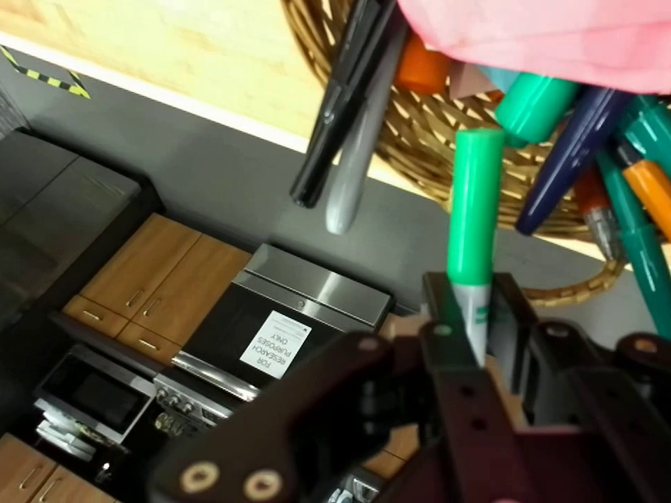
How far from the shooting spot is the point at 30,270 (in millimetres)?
2486

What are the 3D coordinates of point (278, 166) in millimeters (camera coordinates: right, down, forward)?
(-231, -350, 2138)

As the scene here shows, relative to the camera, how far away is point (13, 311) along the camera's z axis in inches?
92.69

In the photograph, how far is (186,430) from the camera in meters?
2.651

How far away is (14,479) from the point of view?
2362 millimetres

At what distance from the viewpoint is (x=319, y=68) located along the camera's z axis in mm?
180

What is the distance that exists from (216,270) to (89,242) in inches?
23.52

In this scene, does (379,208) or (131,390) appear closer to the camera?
(379,208)

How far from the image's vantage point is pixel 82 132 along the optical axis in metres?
2.763

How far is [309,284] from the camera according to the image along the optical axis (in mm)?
2522

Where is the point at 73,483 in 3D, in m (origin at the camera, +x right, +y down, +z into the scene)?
(-1.135, 1.015, 2.343)

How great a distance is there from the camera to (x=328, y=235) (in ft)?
7.749

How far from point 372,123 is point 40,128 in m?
3.286

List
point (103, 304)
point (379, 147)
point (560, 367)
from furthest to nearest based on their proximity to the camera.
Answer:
point (103, 304), point (379, 147), point (560, 367)

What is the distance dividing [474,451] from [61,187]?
3.082m

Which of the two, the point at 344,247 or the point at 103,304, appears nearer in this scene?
the point at 344,247

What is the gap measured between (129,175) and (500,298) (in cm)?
297.9

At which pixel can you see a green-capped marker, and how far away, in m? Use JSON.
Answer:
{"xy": [474, 209], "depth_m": 0.142}
